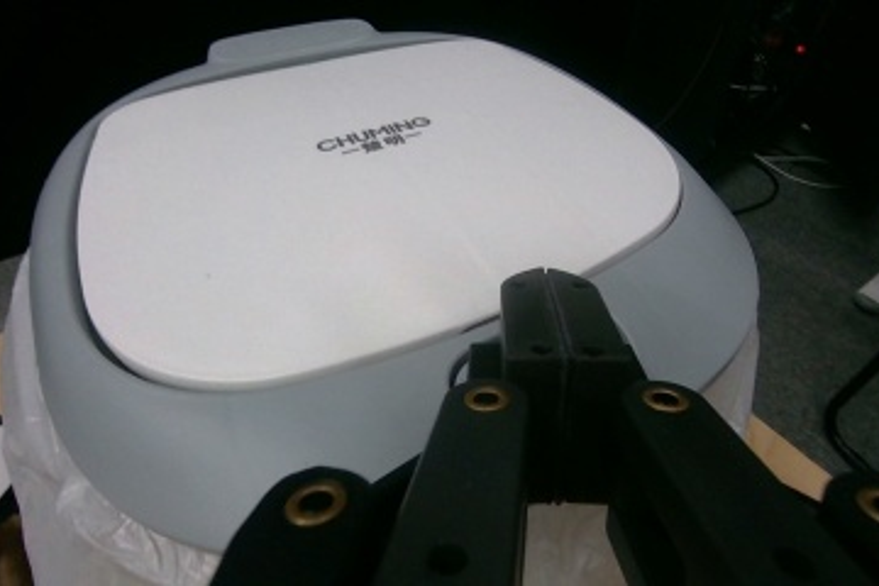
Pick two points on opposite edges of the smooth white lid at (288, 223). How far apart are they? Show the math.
Real span ≈ 16.5 cm
Endpoints: (80, 267), (661, 146)
Span in pixels = √((661 − 80)² + (267 − 146)²) = 593 px
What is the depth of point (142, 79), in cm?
108.1
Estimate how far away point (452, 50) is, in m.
0.212
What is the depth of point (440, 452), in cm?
6.2
